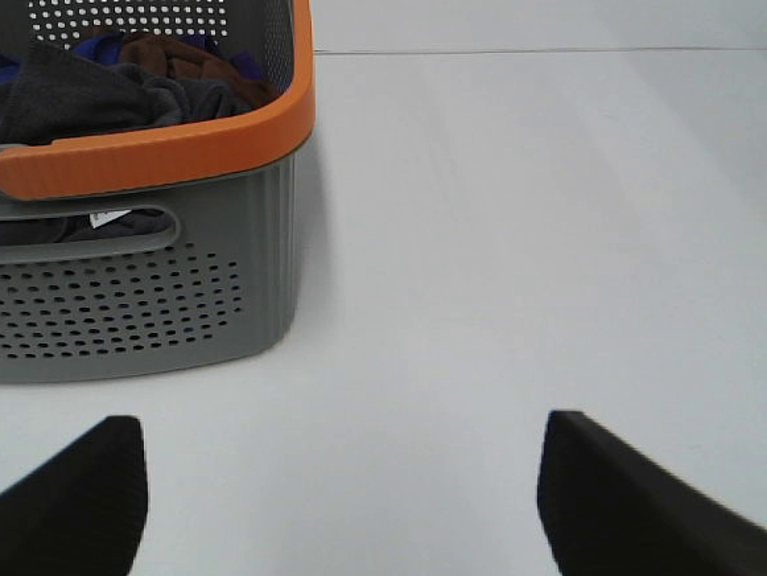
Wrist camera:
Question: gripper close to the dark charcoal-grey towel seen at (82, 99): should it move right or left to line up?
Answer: left

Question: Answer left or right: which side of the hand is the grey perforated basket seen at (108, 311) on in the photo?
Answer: left

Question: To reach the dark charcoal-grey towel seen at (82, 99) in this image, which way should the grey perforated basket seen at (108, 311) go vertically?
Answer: up

